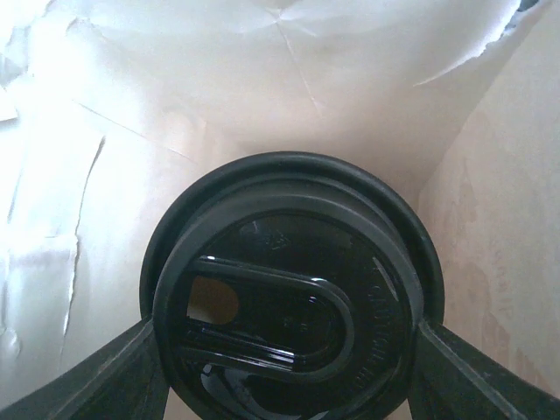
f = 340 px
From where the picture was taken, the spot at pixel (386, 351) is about 8.5 centimeters away.
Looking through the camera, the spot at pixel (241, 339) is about 8.7 centimeters away.
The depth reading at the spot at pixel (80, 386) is 5.8 centimeters.
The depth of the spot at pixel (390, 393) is 8.4 centimeters.
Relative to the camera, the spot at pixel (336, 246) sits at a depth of 8.2 centimeters.
